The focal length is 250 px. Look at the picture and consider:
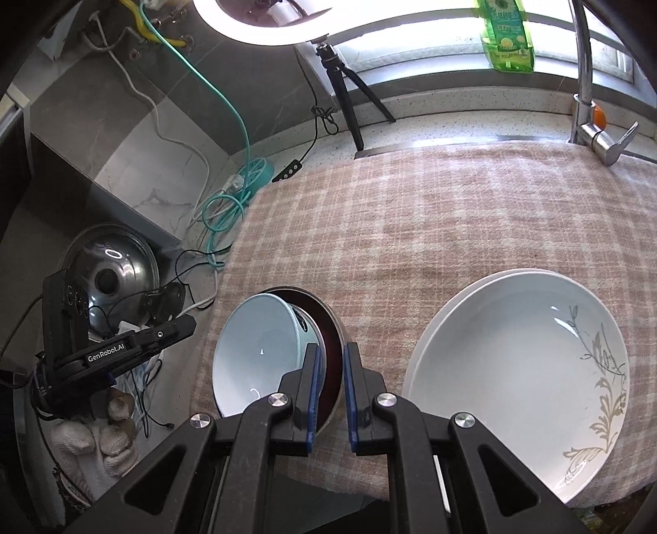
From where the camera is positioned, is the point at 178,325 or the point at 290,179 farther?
the point at 290,179

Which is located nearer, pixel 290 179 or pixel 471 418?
pixel 471 418

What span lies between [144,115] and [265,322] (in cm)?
60.1

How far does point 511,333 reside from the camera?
0.160 metres

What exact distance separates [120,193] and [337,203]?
462 millimetres

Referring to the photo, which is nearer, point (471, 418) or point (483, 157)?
point (471, 418)

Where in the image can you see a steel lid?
(107, 275)

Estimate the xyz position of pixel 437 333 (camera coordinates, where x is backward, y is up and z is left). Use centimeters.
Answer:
(-15.8, -3.2, -7.2)

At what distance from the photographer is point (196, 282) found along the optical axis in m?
0.496

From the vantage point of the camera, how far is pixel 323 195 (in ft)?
1.188

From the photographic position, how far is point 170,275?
1.851 feet

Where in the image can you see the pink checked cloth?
(431, 214)

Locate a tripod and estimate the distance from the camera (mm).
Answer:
(345, 100), 344 mm

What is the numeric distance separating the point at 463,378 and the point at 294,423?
0.504 feet

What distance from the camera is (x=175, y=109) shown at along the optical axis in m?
0.442

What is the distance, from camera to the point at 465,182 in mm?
254

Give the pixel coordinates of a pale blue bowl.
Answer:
(259,353)

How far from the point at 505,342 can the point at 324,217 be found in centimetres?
26.6

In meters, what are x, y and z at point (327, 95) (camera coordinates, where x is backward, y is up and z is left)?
(-0.411, 0.386, 0.004)

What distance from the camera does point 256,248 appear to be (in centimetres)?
38.2

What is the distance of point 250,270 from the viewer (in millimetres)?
366
